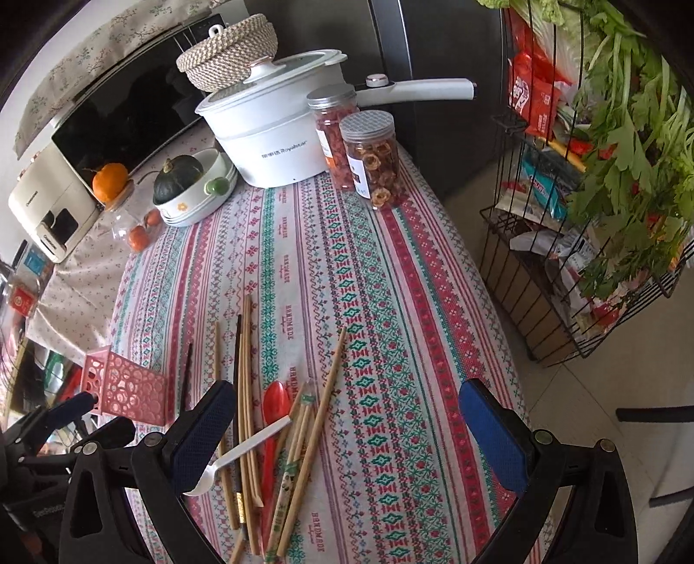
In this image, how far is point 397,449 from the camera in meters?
0.194

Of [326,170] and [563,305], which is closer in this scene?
[563,305]

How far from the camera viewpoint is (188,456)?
0.065 m

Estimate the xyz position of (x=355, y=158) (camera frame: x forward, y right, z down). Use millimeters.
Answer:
(255, 7, -157)

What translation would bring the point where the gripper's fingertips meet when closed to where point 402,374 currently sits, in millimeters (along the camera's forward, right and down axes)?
(94, 45, 23)

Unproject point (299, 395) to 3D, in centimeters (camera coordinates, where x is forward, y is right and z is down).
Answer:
(23.2, -4.6, 8.2)

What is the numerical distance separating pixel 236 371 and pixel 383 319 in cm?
15.9

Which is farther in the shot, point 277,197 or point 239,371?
point 277,197

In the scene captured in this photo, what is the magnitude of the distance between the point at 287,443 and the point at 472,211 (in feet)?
2.347

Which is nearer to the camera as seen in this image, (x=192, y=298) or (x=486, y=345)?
(x=486, y=345)

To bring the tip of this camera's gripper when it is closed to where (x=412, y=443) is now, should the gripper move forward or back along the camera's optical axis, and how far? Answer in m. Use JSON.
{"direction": "forward", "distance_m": 0.063}

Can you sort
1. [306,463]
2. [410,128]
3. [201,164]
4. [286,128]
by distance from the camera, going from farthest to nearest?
[410,128], [201,164], [286,128], [306,463]

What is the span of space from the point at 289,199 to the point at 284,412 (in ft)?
0.957

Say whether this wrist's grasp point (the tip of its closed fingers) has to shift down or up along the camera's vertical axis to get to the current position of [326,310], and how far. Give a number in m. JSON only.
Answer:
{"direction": "up", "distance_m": 0.031}

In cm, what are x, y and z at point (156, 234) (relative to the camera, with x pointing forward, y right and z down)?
(42.5, -38.9, -14.3)

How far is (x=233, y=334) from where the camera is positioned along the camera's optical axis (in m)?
0.283

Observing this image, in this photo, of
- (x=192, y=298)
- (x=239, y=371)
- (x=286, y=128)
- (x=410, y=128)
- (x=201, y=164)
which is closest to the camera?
(x=239, y=371)

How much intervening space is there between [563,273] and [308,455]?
1.213 ft

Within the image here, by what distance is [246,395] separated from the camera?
237 millimetres

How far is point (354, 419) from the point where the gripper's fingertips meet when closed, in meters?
0.104

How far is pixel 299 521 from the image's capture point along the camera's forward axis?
0.575 feet

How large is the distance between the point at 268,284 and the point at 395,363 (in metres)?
0.172

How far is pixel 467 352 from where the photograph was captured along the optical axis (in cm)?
21.2

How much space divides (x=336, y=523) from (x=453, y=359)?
0.175 metres

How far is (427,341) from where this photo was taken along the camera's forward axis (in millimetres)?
230

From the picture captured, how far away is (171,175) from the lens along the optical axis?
0.329 metres

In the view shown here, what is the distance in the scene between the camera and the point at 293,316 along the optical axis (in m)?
0.275
